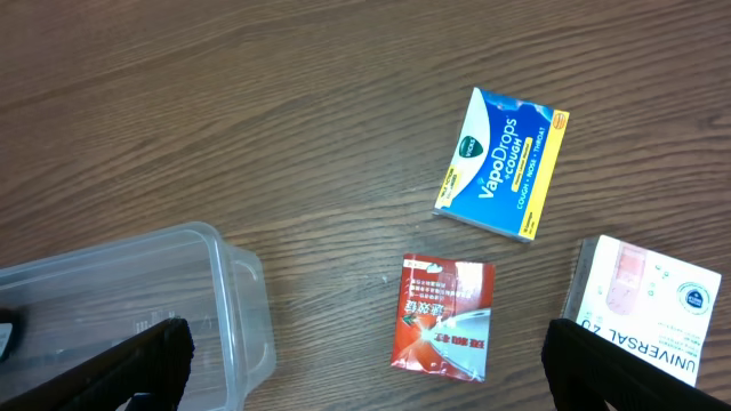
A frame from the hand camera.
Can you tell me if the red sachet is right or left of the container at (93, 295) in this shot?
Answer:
right
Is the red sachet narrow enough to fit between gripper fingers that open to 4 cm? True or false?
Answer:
false
